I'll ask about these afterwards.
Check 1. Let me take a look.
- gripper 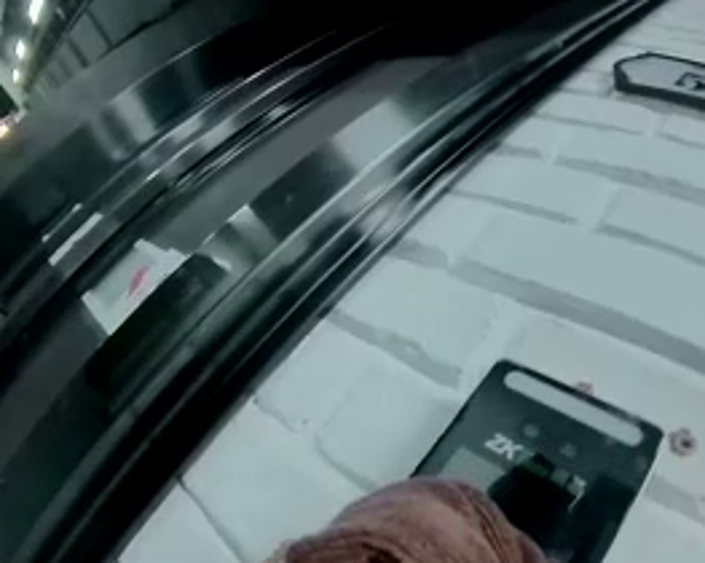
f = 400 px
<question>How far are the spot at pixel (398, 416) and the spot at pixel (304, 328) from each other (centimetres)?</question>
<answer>8.2 cm.</answer>
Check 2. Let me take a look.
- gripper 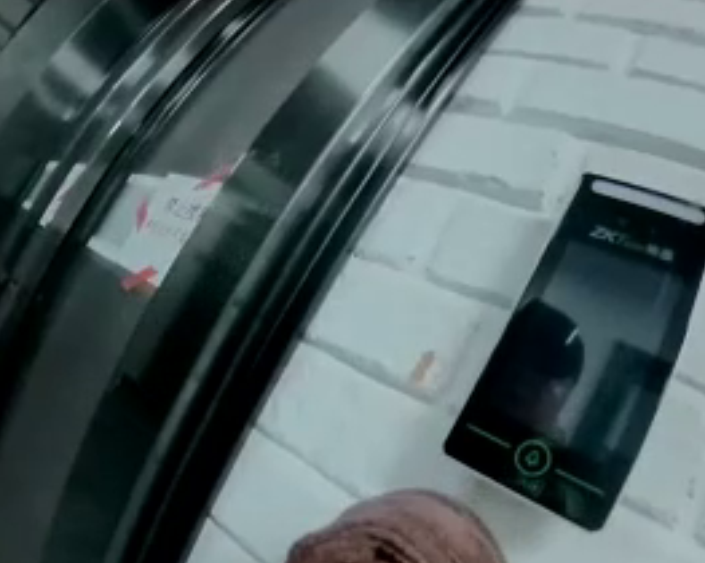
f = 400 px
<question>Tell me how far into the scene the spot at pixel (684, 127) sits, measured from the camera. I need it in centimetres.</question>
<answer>20.3 cm.</answer>
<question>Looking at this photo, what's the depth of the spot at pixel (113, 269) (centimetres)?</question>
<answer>78.7 cm.</answer>
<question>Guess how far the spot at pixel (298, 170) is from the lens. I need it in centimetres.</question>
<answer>25.4 cm.</answer>
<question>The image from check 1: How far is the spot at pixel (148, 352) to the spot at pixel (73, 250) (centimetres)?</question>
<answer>91.8 cm.</answer>
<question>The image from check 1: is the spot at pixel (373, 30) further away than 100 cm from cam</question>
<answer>Yes.</answer>
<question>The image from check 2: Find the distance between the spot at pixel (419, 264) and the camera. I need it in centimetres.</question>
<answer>23.4 cm.</answer>
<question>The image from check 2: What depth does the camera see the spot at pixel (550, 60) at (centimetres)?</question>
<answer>27.1 cm.</answer>
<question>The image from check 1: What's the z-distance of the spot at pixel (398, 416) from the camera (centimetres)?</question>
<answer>18.0 cm.</answer>
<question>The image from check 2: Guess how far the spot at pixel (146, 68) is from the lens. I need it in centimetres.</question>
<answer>106.1 cm.</answer>
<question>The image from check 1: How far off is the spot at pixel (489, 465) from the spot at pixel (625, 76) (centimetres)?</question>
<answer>39.6 cm.</answer>
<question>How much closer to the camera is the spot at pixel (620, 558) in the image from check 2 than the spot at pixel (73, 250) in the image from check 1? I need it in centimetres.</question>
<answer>81.1 cm.</answer>
